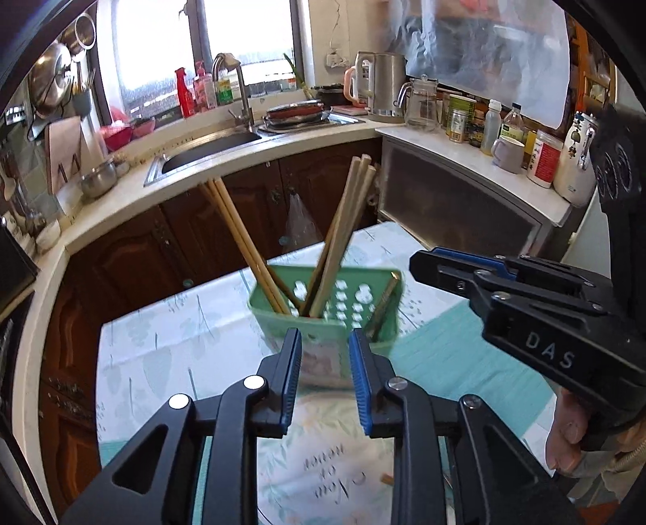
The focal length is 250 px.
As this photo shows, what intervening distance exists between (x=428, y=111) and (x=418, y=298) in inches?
27.43

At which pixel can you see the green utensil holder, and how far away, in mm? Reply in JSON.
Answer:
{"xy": [324, 322], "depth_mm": 176}

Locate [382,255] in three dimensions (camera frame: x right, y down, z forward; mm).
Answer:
(104, -32, 422)

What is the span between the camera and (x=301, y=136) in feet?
2.137

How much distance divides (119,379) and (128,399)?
0.044 metres

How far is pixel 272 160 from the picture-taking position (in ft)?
2.040

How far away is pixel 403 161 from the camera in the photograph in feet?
2.248

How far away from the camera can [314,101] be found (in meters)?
0.770

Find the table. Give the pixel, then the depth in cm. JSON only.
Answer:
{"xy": [170, 343], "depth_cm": 31.4}

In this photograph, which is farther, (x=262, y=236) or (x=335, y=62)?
(x=335, y=62)

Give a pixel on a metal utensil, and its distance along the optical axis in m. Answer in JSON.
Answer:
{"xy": [386, 299], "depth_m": 0.204}

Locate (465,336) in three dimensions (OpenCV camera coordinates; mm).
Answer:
(200, 86, 299)

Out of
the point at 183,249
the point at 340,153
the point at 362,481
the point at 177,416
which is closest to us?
the point at 177,416

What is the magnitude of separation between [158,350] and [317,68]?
1.283 m

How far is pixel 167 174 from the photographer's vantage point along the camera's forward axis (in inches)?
22.26

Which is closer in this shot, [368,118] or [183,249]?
[183,249]

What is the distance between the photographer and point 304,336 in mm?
191

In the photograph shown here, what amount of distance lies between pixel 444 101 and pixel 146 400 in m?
1.068

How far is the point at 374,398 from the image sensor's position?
0.075 m

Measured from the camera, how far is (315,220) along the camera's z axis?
0.826 m
